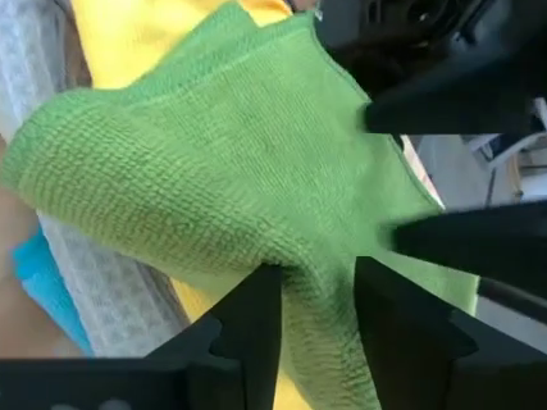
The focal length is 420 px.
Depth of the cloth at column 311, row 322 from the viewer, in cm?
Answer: Roughly 11.0 cm from the viewpoint.
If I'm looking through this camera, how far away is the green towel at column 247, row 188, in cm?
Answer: 11.5 cm from the camera.
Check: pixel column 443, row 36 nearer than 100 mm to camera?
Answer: no
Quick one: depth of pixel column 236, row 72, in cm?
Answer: It's 13.6 cm away.
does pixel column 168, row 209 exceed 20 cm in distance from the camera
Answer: no
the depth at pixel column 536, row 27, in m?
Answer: Close to 0.140 m.
